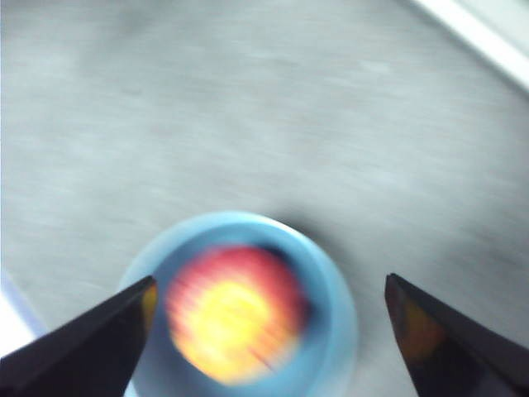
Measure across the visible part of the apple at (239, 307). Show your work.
Physical size: about 7.0 cm
Opposite edges: (188, 360), (284, 263)
Apparent size = sqrt((284 - 188)^2 + (360 - 263)^2) = 136 px
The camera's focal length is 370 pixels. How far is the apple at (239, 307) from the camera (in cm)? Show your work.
Depth = focal length * physical size / apparent size = 370 * 7.0 / 136 = 19.0 cm
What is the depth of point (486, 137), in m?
0.27
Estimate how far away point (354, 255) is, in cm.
25.9
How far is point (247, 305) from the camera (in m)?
0.19
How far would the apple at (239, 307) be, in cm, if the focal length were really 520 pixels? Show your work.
Depth = focal length * physical size / apparent size = 520 * 7.0 / 136 = 26.8 cm
